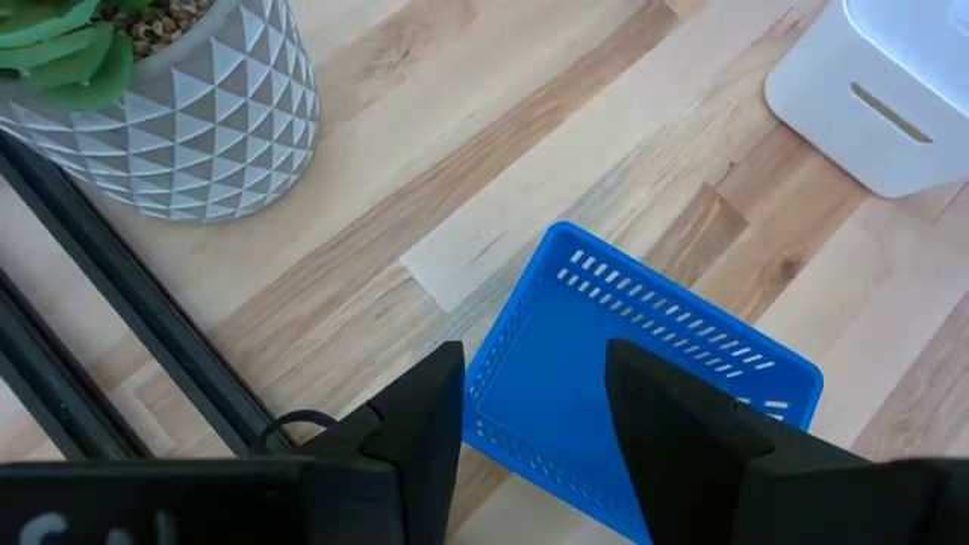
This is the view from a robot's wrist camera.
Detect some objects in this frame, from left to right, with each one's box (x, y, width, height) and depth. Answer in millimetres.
gray patterned plant pot: [0, 0, 319, 223], 199 mm
green succulent plant: [0, 0, 151, 111], 141 mm
black metal rail: [0, 136, 294, 320], 251 mm
black metal rail: [0, 269, 151, 191], 236 mm
blue plastic basket: [463, 223, 359, 320], 273 mm
white plastic bin: [766, 0, 203, 197], 270 mm

